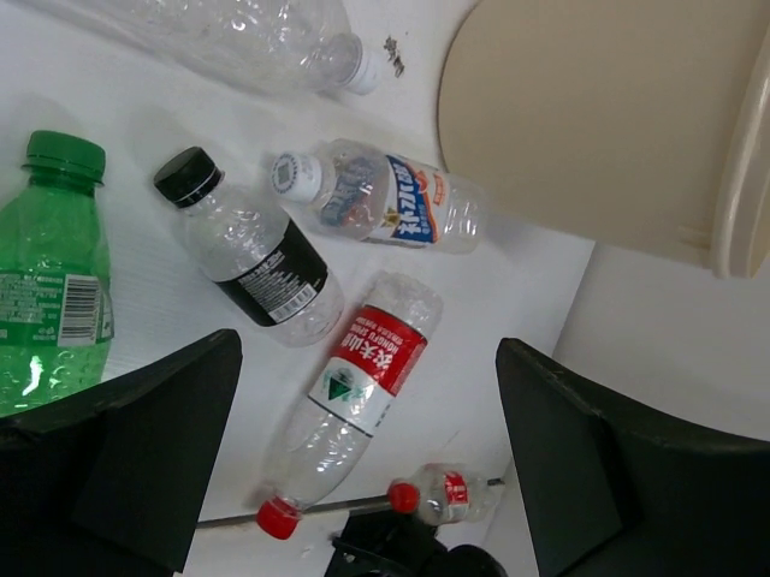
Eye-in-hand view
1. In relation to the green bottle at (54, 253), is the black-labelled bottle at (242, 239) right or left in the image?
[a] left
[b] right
b
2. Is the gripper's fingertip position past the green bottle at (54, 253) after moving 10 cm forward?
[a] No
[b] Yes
b
